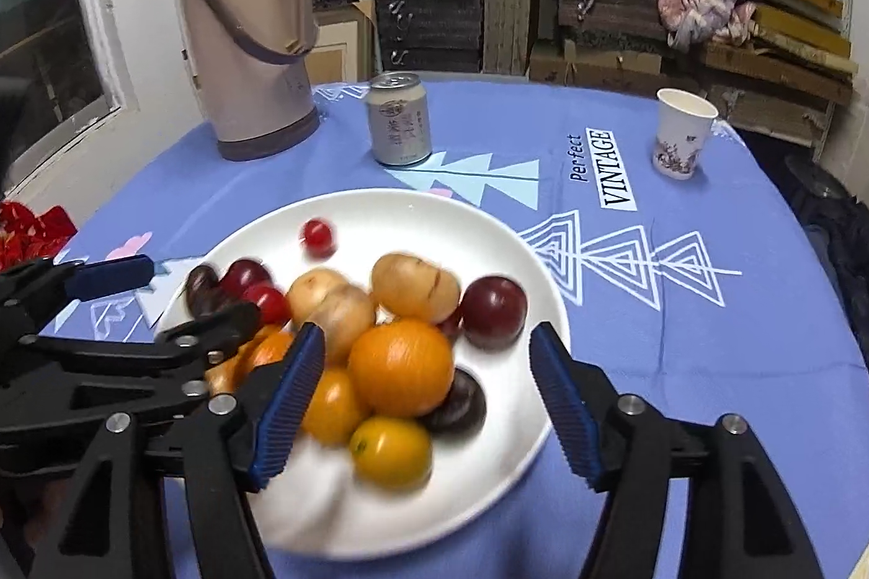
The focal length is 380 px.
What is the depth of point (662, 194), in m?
0.332
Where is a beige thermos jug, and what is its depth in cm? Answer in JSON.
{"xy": [252, 31], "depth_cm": 37.2}
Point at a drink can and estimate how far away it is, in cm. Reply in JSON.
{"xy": [399, 119], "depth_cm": 36.9}
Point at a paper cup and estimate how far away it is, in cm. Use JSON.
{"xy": [681, 131], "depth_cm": 31.7}
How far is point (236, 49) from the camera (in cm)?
37.2
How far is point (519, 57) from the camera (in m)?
1.240
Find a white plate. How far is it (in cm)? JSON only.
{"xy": [513, 260], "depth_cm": 24.5}
